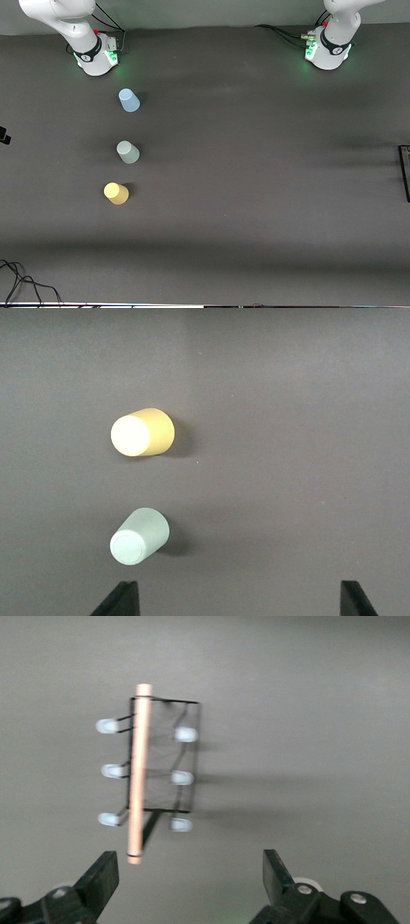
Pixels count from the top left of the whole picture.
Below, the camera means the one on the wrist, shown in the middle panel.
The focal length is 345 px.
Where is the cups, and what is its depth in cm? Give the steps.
Location: (139, 536)
Edges: (116, 560), (162, 515)
Span in pixels = √((162 - 116)² + (560 - 515)²) = 64 px
Physical span ≈ 10.2 cm
Distance = focal length × physical span / span in pixels = 345 × 10.2 / 64 = 55.0 cm
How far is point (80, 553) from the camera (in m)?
0.608
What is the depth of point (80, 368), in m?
0.545
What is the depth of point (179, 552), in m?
0.600
